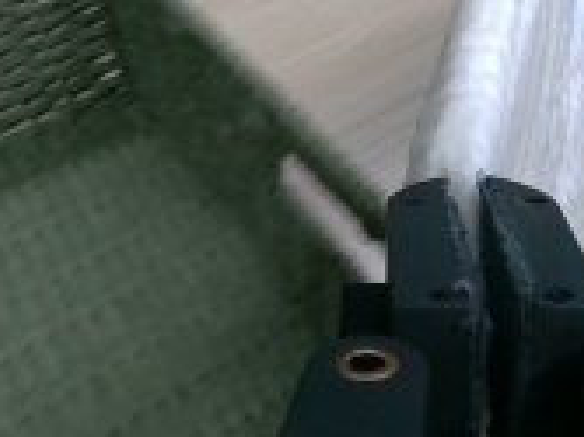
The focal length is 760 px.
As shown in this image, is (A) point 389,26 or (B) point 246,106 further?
(A) point 389,26

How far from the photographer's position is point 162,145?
0.391 metres

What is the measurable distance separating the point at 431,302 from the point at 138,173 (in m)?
0.316

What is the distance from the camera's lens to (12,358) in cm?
32.7

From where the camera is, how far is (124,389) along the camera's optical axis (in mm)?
317

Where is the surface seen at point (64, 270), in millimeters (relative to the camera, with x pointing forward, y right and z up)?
(351, -98, -23)

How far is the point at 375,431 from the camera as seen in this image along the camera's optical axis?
0.064 m

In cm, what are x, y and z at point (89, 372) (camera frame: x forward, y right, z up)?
(32.2, -8.0, -6.2)

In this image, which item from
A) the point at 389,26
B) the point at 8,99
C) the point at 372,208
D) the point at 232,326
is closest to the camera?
the point at 372,208

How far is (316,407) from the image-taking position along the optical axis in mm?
67

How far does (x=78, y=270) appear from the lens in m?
0.351

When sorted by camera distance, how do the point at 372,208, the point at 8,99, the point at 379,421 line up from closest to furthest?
1. the point at 379,421
2. the point at 372,208
3. the point at 8,99

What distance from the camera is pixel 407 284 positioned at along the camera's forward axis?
0.084 m

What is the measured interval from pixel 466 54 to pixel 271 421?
19.7 centimetres

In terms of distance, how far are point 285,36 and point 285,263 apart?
0.591ft

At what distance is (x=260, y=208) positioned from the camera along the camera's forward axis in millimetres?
320

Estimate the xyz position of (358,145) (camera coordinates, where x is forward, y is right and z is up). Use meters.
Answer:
(0.400, 0.036, 0.039)

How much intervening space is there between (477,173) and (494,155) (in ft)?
0.036

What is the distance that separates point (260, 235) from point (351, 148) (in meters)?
0.087

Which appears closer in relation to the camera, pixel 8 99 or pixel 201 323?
pixel 201 323

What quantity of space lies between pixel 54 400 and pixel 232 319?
7.5 cm

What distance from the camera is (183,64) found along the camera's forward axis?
1.029 ft

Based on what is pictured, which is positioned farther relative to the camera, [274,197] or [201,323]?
[201,323]
